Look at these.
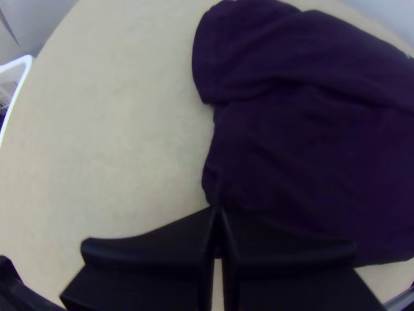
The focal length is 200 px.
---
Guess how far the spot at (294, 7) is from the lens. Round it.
The depth is 17 cm.
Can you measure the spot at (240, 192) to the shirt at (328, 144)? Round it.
Around 8 cm.
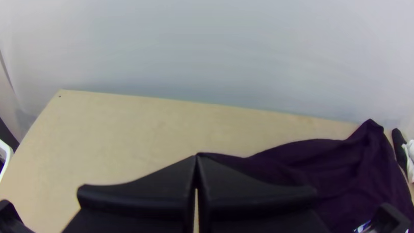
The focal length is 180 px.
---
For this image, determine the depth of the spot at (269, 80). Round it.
It's 34 cm away.
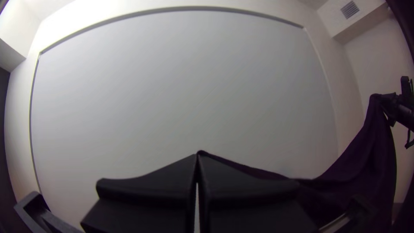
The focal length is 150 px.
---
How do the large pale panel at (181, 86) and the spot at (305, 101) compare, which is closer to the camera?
the large pale panel at (181, 86)
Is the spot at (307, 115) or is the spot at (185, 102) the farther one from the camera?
My answer is the spot at (307, 115).
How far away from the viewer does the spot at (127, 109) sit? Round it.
About 52 cm from the camera.
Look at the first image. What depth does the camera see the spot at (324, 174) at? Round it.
It's about 13 cm away.
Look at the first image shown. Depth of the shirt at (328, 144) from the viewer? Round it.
It's 14 cm away.
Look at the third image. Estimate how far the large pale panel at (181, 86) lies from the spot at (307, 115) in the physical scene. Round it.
66 cm
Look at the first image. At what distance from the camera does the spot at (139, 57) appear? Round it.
The spot at (139, 57) sits about 18 cm away.
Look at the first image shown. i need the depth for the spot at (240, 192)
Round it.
It's roughly 13 cm from the lens.
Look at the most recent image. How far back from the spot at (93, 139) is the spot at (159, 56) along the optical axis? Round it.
9 cm.
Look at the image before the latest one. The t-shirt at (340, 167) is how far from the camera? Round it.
Depth: 25 cm.
